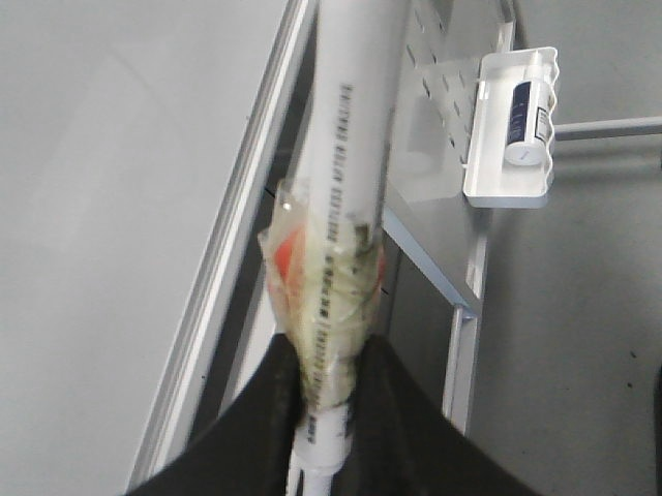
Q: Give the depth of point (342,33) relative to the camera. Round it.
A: 8 cm
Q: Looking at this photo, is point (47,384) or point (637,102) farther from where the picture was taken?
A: point (637,102)
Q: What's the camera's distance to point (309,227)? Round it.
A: 9 cm
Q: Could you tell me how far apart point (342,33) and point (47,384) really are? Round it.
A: 13 cm
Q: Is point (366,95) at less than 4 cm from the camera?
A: no
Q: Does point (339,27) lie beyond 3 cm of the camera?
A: yes
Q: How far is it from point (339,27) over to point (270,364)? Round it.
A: 6 cm
